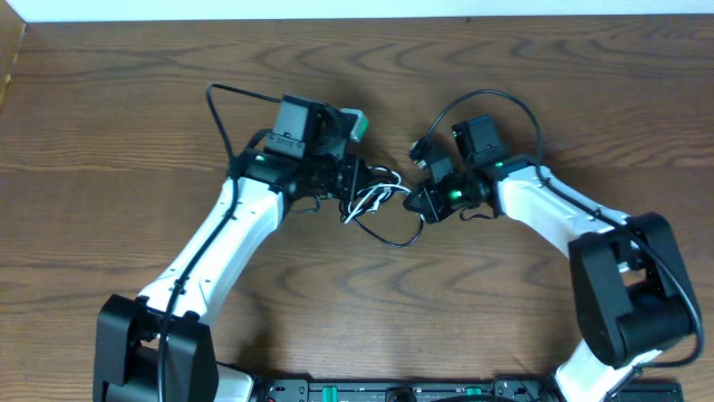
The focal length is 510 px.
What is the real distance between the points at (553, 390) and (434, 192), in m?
0.328
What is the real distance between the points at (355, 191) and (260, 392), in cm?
31.0
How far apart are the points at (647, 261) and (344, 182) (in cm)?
38.2
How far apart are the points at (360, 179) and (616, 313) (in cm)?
42.9
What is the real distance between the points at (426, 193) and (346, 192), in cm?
14.6
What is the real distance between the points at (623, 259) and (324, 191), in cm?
37.5
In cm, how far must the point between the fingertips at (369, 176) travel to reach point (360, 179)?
1.9
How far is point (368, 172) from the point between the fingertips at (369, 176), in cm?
2.2
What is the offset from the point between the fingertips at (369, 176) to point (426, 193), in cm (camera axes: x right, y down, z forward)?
8.8, 2.7, -1.8
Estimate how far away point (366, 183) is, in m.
0.792
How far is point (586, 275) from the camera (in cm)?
46.6
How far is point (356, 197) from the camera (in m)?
0.711
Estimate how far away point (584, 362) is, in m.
0.588
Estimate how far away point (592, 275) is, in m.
0.463
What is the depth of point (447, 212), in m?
0.817
